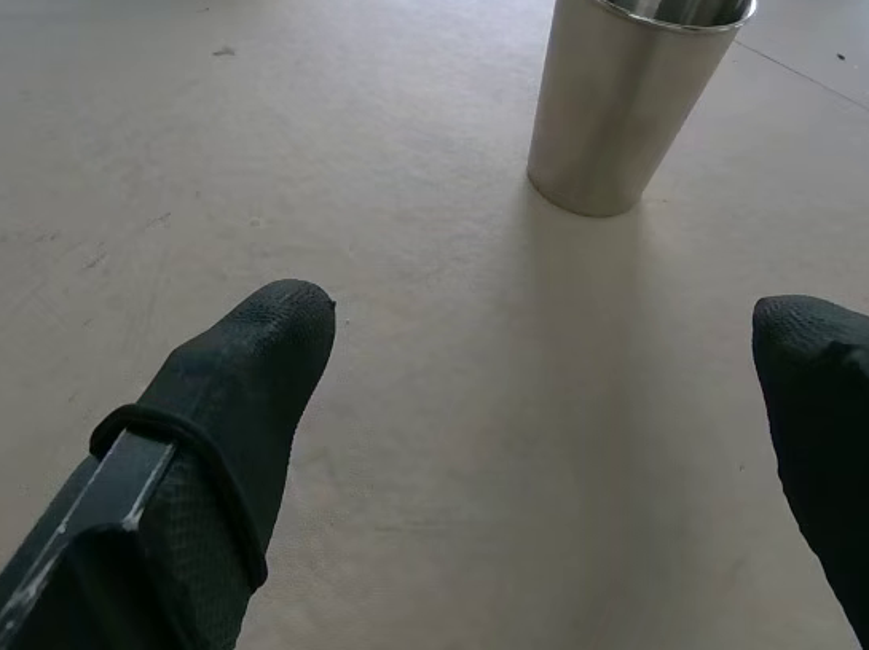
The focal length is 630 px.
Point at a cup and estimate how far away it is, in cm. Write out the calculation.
Pixel: (640, 70)
Opposite edges: (543, 63), (704, 87)
Span in the image = sqrt((704 - 543)**2 + (87 - 63)**2) = 163 px
Real span ~ 5.1 cm
Depth = focal length * real span / span in the image = 630 * 5.1 / 163 = 19.7 cm
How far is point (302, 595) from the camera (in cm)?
13.1
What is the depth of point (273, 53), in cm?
26.0
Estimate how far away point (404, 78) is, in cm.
26.3
